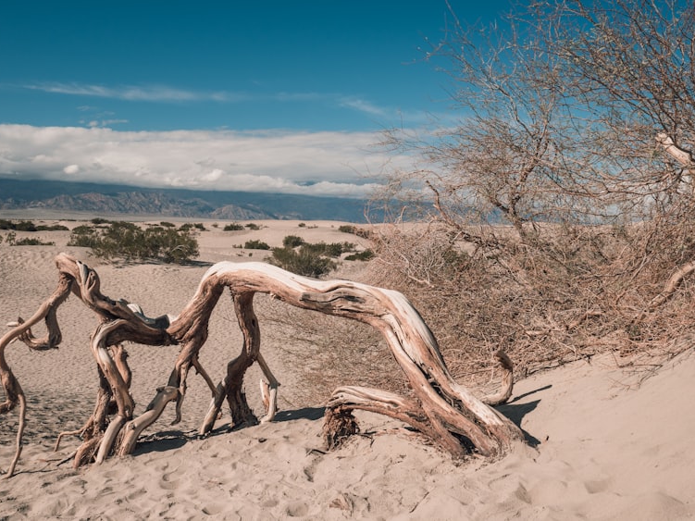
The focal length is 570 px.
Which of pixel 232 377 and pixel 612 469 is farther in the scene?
pixel 232 377

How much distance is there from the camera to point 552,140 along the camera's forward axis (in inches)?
286

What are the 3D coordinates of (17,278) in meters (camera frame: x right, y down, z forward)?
(-10.77, 0.58, 17.88)

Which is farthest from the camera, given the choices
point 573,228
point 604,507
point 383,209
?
point 383,209

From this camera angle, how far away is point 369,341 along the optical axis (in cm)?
763

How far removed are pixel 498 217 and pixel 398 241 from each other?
1391mm

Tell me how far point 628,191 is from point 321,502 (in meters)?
3.89

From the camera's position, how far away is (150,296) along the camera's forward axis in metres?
17.3

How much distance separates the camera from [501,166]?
25.4 ft

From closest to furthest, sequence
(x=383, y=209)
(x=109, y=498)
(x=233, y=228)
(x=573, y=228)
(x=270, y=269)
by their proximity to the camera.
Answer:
(x=109, y=498) < (x=270, y=269) < (x=573, y=228) < (x=383, y=209) < (x=233, y=228)

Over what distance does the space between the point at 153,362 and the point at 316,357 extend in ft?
17.6

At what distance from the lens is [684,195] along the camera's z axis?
4806 millimetres

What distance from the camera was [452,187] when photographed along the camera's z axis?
25.8 ft

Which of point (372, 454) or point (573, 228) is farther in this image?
point (573, 228)

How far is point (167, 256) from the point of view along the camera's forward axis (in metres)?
21.9

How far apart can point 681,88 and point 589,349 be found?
8.11 ft

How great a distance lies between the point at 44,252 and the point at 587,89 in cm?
2072

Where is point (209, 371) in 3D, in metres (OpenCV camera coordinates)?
(-2.88, 2.32, 11.66)

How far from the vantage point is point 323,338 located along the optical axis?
324 inches

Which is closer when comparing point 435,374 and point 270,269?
point 435,374

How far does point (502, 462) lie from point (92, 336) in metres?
3.77

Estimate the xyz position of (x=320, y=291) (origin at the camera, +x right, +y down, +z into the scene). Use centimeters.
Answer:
(-23, 26, 475)

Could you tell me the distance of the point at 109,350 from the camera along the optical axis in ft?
18.5
